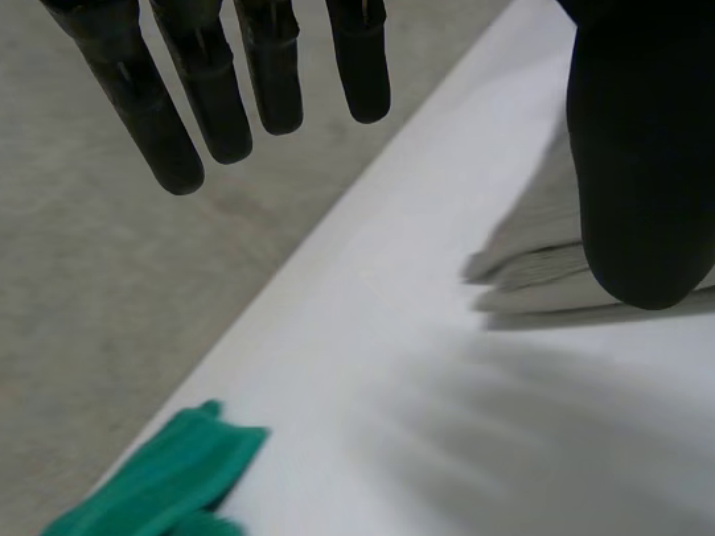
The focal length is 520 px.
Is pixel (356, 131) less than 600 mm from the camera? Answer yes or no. no
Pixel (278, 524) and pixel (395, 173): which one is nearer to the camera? pixel (278, 524)
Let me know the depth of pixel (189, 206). 665 mm
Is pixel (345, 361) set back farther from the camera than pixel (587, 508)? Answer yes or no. yes
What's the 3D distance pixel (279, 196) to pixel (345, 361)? 396 mm
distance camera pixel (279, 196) 715 mm
